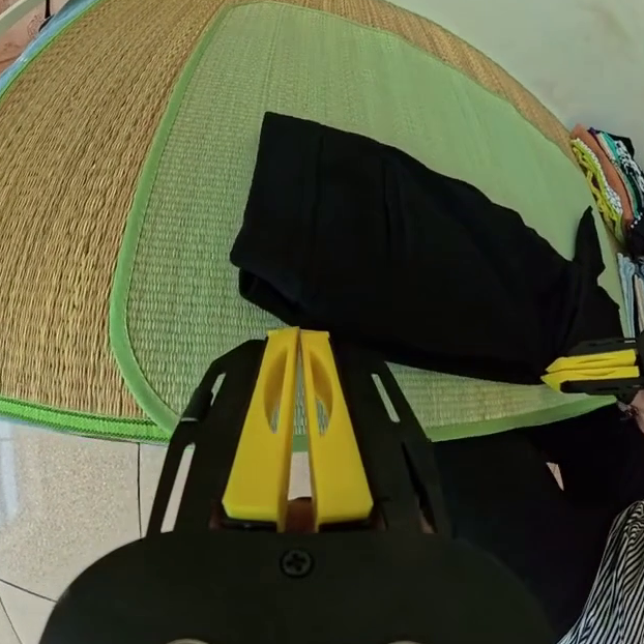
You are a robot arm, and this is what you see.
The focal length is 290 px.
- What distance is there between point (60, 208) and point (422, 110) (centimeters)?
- roughly 53.3 cm
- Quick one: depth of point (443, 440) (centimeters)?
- roughly 26.7 cm
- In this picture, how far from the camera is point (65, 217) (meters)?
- roughly 0.194 m
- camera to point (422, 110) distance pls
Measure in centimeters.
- roughly 41.3 cm
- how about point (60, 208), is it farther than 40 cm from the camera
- no
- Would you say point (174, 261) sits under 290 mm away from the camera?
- yes
